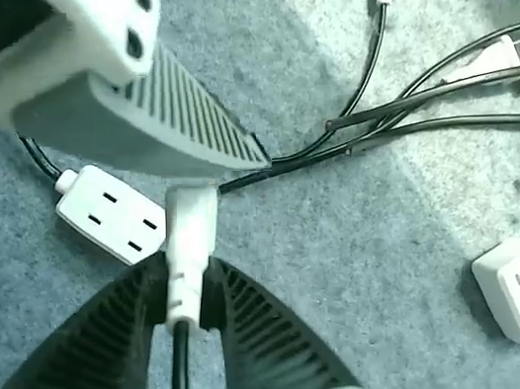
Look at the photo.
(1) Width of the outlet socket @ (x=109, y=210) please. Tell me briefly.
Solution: I'd say 2.9 centimeters.
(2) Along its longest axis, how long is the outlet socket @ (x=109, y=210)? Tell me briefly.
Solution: 4.8 centimeters.
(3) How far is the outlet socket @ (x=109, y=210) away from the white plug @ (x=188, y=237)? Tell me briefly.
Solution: I'd say 8.8 centimeters.
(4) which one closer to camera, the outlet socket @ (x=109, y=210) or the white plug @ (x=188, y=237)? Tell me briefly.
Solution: The white plug is closer.
